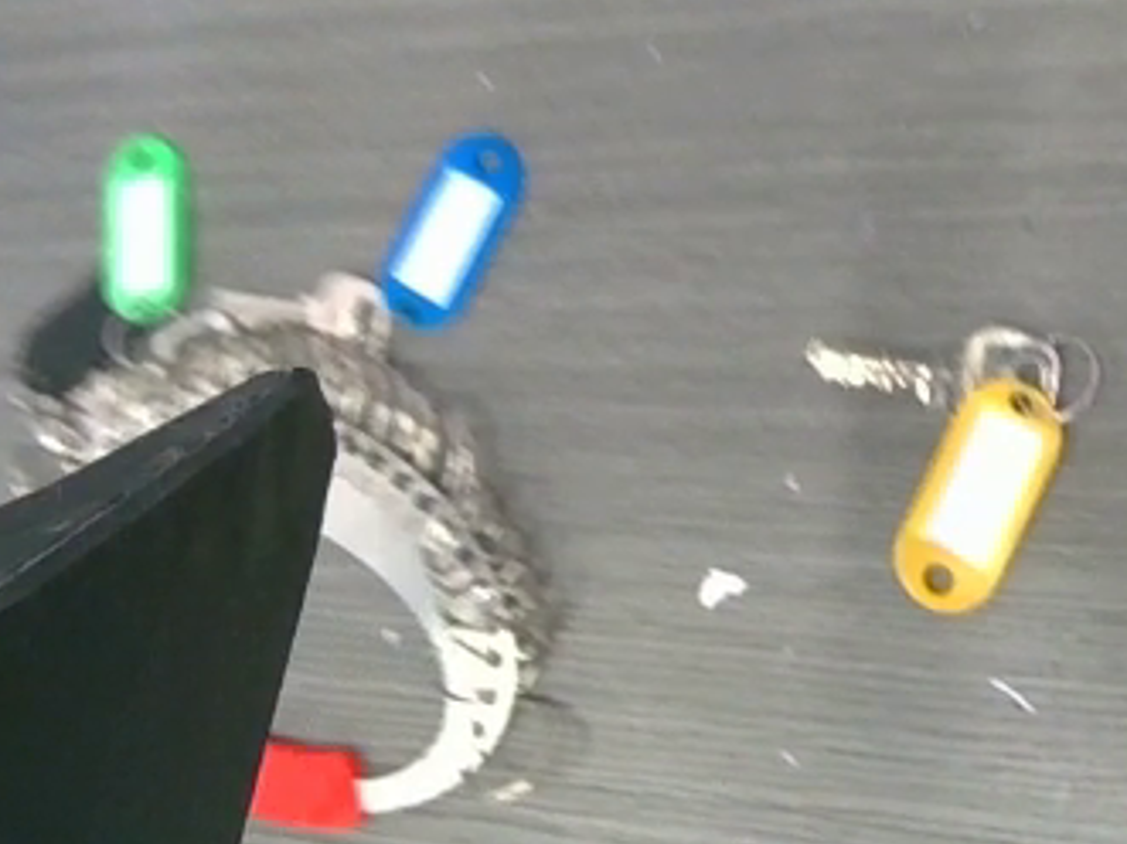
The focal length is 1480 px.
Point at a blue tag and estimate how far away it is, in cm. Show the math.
Location: (471, 195)
Opposite edges: (406, 317), (502, 141)
Size in pixels = √((502 - 406)² + (317 - 141)²) = 200 px
True size ≈ 4.8 cm
Distance from the camera = focal length · true size / size in pixels = 1480 · 4.8 / 200 = 35.5 cm
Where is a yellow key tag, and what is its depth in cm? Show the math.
Location: (992, 467)
Opposite edges: (925, 608), (1030, 390)
Size in pixels = √((1030 - 925)² + (608 - 390)²) = 242 px
True size ≈ 4.9 cm
Distance from the camera = focal length · true size / size in pixels = 1480 · 4.9 / 242 = 30.0 cm
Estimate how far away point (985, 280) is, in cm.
30.3
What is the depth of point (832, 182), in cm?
31.8
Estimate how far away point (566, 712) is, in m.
0.32
